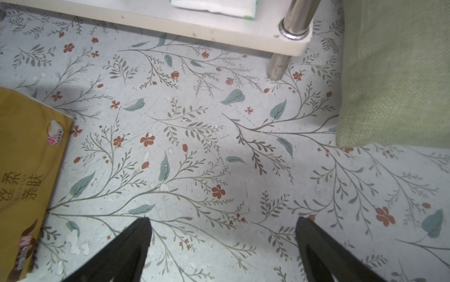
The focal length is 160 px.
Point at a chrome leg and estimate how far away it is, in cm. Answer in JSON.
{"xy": [280, 60], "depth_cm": 19.0}
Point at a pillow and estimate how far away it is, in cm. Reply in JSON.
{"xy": [396, 108], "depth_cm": 11.3}
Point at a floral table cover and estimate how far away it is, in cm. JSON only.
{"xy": [200, 146], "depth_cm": 19.6}
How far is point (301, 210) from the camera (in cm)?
17.2
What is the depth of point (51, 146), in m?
0.18
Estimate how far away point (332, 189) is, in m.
0.18
